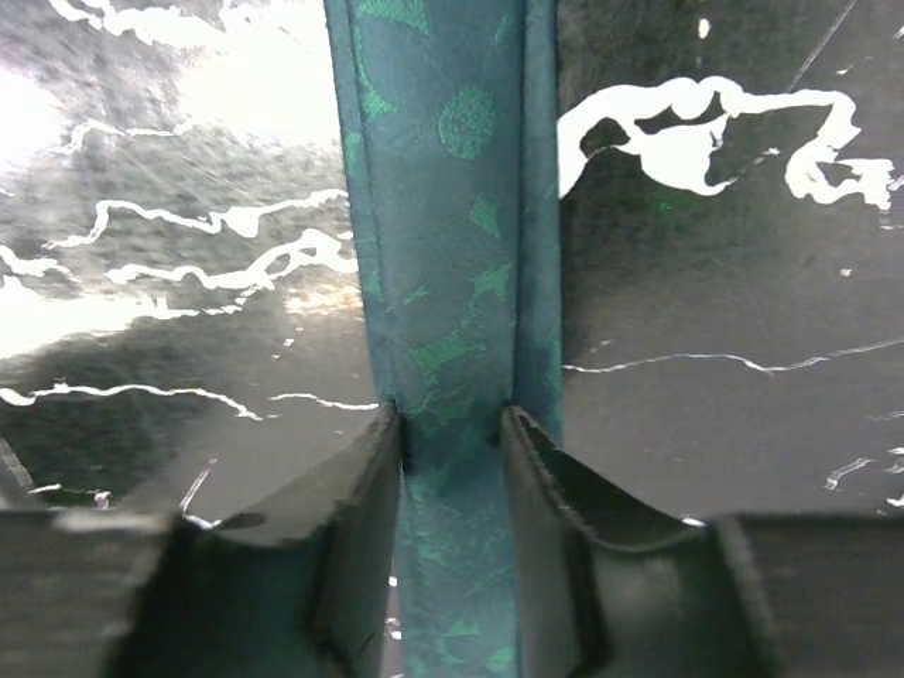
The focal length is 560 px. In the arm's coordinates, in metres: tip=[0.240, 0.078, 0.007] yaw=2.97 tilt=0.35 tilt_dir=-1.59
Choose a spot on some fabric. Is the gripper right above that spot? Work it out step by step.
Fabric: at (447, 84)
Going straight down, the gripper lands at: (451, 416)
Gap right in the picture ≈ 0.001 m
Gap up in the picture ≈ 0.082 m
Picture right, in the arm's axes = (cos(yaw), sin(yaw)) = (cos(2.97), sin(2.97)) = (-0.985, 0.171)
Picture up, in the arm's axes = (-sin(yaw), cos(yaw)) = (-0.171, -0.985)
Move = gap right * picture right + gap up * picture up = 0.001 * (-0.985, 0.171) + 0.082 * (-0.171, -0.985) = (-0.015, -0.081) m
Goal = tip + move = (0.240, 0.078) + (-0.015, -0.081) = (0.225, -0.003) m
Length of the move = sqrt((-0.015)^2 + (-0.081)^2) = 0.082 m
Lined up (within 0.02 m)? 0.082 >= 0.02, so no
